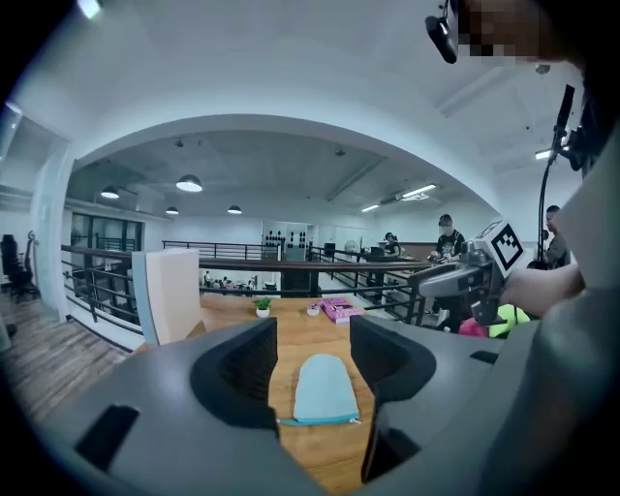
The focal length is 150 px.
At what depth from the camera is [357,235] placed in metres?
5.80

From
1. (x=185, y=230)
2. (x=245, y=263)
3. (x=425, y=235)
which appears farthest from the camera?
(x=185, y=230)

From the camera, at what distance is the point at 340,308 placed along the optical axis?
2.489ft

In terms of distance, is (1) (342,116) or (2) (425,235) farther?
(2) (425,235)

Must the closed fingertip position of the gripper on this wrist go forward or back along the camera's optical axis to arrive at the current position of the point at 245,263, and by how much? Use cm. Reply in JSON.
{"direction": "forward", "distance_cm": 84.6}

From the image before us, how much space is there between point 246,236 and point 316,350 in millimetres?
5886

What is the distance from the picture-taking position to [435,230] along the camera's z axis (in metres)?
3.96

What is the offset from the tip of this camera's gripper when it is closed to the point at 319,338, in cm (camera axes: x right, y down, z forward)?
(2.2, 31.2, 41.6)

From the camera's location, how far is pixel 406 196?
3.99m

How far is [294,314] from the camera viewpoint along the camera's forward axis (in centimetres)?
71.5

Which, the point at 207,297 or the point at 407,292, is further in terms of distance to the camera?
the point at 407,292

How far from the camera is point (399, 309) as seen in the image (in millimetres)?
1954

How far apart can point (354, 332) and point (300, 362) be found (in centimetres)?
43.4

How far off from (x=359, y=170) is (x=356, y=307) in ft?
13.47

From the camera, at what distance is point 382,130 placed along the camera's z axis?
3.749ft

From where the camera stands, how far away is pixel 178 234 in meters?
4.77

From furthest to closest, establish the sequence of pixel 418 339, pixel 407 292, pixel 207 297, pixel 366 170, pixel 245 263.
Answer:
pixel 366 170, pixel 407 292, pixel 245 263, pixel 207 297, pixel 418 339

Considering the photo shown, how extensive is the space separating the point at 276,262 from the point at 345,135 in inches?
49.16

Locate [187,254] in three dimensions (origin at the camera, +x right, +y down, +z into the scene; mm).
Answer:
(-457, 28, 445)

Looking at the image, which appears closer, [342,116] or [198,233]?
[342,116]

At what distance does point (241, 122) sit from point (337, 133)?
2.720 ft

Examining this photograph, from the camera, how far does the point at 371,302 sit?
8.121ft

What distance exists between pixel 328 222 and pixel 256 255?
3.25 m

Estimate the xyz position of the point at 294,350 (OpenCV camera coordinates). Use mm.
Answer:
(-62, 362, 448)

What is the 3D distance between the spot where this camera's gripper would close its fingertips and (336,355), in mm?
460

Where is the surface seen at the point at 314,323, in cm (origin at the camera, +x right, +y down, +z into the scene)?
(1.2, 36.0, 64.5)

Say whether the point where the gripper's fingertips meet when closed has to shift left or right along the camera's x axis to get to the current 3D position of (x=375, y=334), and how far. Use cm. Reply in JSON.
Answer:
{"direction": "right", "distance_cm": 2.5}
